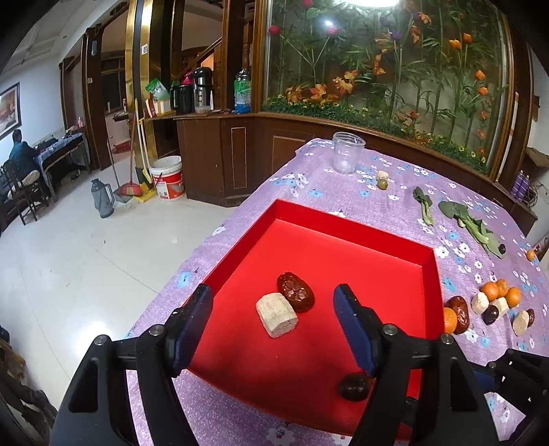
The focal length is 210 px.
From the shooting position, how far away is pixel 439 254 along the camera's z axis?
0.261 meters

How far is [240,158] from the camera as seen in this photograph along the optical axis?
4.786 ft

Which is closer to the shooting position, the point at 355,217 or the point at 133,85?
the point at 355,217

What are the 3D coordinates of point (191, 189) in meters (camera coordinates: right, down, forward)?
(-0.702, -0.355, 1.678)

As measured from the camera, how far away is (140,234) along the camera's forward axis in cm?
136.4

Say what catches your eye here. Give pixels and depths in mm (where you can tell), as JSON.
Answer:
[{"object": "dark round fruit", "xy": [353, 386], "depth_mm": 118}, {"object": "wrinkled red date", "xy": [295, 292], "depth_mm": 188}, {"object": "group", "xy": [494, 305]}, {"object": "purple flowered tablecloth", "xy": [377, 202], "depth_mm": 368}, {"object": "pale cut chunk", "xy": [276, 315], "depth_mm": 164}, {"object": "red tray", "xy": [343, 241], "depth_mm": 278}]

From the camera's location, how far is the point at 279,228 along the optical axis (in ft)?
0.958

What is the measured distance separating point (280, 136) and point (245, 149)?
0.275 meters

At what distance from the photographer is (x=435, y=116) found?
92.1 centimetres

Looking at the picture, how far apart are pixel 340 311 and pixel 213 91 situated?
5.829ft

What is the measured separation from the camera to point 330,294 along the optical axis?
211mm

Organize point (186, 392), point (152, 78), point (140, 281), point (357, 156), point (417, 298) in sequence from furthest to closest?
point (152, 78)
point (140, 281)
point (357, 156)
point (417, 298)
point (186, 392)

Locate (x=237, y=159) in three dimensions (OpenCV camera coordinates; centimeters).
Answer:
(-26.3, -52.0, 146.0)

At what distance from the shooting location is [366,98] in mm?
1045

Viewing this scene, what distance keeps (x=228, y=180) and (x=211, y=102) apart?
67.3 cm

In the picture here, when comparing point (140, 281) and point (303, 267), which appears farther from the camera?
point (140, 281)

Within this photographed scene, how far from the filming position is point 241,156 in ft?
4.776

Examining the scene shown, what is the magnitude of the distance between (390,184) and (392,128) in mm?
967
